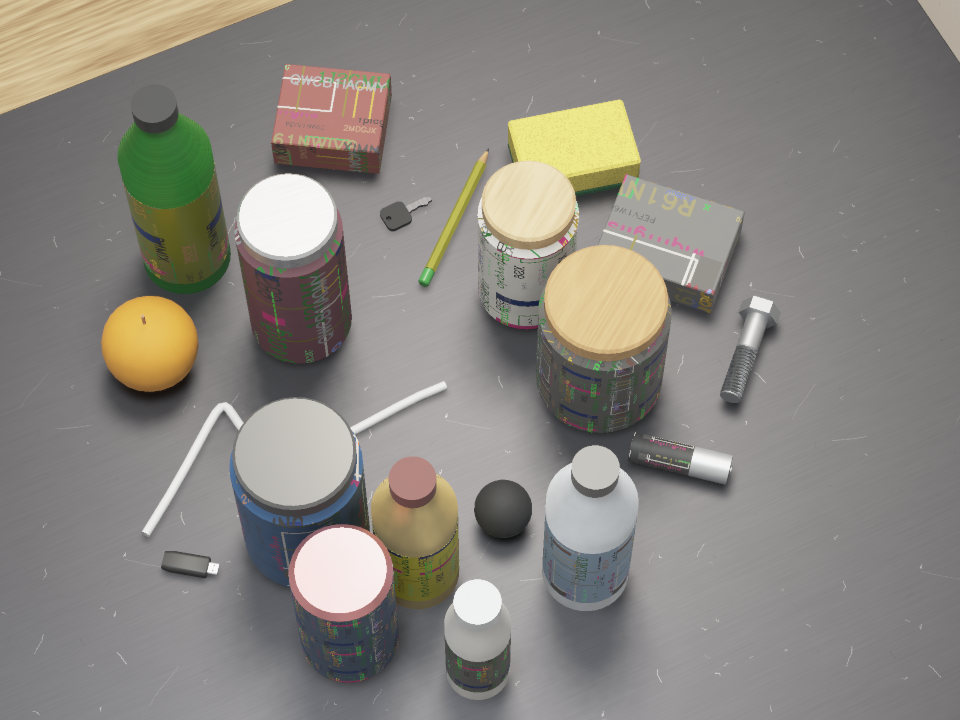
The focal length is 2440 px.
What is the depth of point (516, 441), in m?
1.71
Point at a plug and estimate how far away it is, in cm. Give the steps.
Position in the image: (188, 564)
Endpoints: (162, 560), (218, 569)
Size in pixels = √((218 - 162)² + (569 - 560)²) = 57 px
Physical size ≈ 3.9 cm
Depth = focal length × physical size / size in pixels = 2440 × 3.9 / 57 = 166.9 cm
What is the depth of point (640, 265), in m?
1.63
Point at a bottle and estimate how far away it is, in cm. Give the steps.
Position in the image: (589, 530)
Endpoints: (545, 524), (634, 531)
Size in pixels = √((634 - 545)² + (531 - 524)²) = 89 px
Physical size ≈ 5.7 cm
Depth = focal length × physical size / size in pixels = 2440 × 5.7 / 89 = 156.3 cm
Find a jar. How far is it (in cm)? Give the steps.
Position in the image: (295, 479)
Endpoints: (236, 503), (363, 475)
Size in pixels = √((363 - 236)² + (503 - 475)²) = 130 px
Physical size ≈ 8.3 cm
Depth = focal length × physical size / size in pixels = 2440 × 8.3 / 130 = 155.8 cm
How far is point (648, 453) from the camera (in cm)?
168.4
